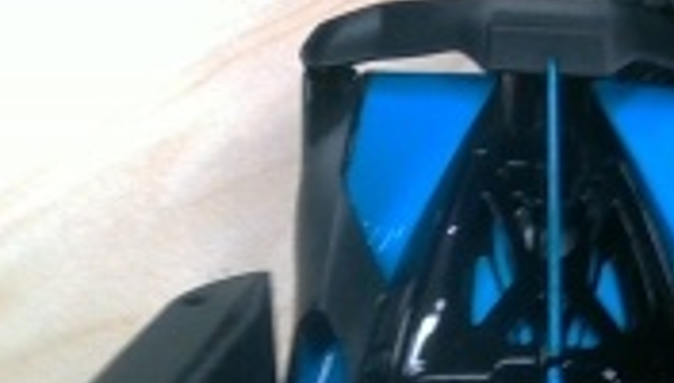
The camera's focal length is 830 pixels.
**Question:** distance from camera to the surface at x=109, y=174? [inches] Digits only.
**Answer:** 6.0

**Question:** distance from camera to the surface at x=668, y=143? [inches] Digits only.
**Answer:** 3.6

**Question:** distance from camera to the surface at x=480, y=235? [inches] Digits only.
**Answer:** 3.6

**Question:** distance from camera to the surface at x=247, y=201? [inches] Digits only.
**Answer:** 5.7

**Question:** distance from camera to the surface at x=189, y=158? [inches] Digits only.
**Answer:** 6.0

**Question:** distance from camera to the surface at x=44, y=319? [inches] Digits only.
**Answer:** 5.3

